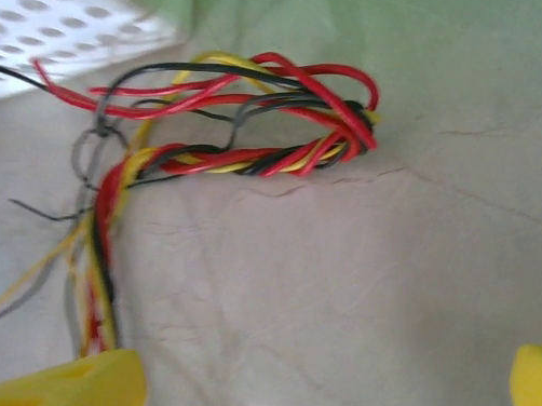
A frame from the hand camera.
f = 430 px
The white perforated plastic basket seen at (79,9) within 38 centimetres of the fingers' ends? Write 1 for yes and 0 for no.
1
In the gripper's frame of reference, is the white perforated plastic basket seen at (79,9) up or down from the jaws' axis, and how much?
7.0 centimetres up
